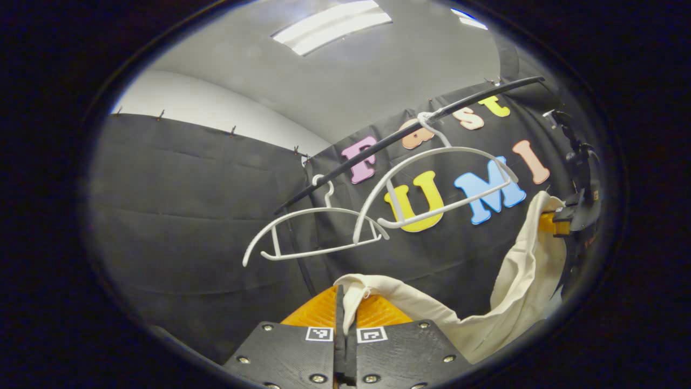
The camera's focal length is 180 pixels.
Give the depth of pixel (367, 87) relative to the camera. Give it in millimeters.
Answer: About 1800mm
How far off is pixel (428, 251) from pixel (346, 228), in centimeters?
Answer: About 49.8cm
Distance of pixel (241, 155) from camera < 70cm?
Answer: No
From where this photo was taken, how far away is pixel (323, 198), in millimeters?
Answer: About 1206mm
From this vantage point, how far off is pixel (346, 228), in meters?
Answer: About 1.020m
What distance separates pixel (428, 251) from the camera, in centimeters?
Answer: About 75.5cm
